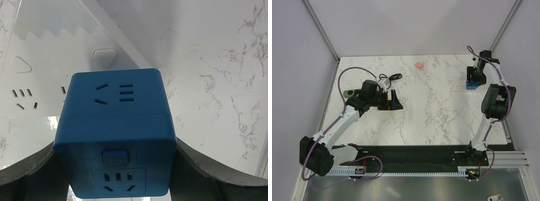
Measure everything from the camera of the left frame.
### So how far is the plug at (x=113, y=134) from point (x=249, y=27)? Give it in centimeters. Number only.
16.4

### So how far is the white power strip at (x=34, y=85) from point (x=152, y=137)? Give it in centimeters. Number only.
11.7

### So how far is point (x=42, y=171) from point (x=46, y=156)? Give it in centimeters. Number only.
1.3

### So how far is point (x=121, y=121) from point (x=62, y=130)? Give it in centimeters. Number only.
2.9

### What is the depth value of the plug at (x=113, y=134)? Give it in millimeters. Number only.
100

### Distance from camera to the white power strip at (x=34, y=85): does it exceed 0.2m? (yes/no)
no

